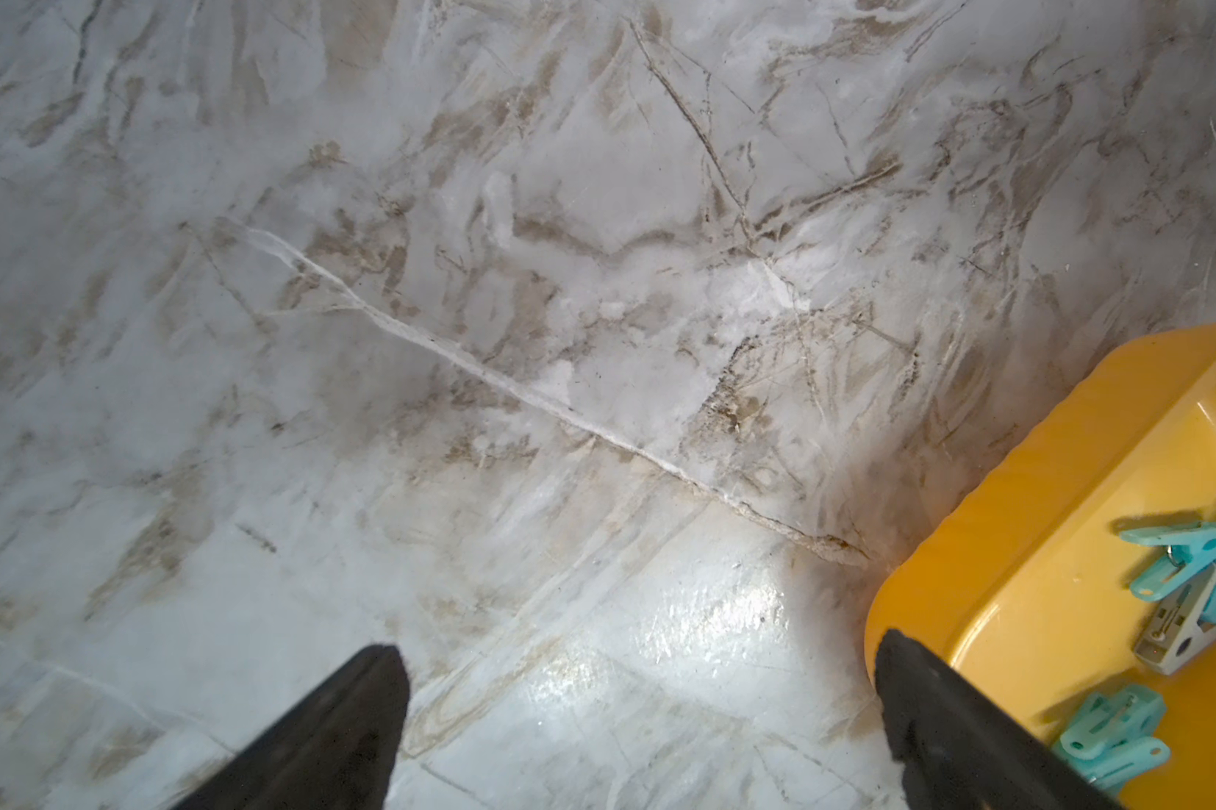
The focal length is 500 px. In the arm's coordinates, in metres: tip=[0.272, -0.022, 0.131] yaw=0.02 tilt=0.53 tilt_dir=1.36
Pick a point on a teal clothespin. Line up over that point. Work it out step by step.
Teal clothespin: at (1196, 542)
Where the gripper would land: (606, 523)
Gap right in the picture: about 0.285 m
Gap up in the picture: about -0.014 m
Picture right, in the arm's axes = (cos(yaw), sin(yaw)) = (cos(0.02), sin(0.02)) = (1.000, 0.020)
Picture up, in the arm's axes = (-sin(yaw), cos(yaw)) = (-0.020, 1.000)
Move = gap right * picture right + gap up * picture up = 0.285 * (1.000, 0.020) + (-0.014) * (-0.020, 1.000) = (0.285, -0.008) m
New position = tip + move = (0.272, -0.022) + (0.285, -0.008) = (0.557, -0.030) m
Distance to move = sqrt(0.285^2 + (-0.008)^2) = 0.285 m
Lined up already (within 0.02 m)? 0.285 >= 0.02, so no
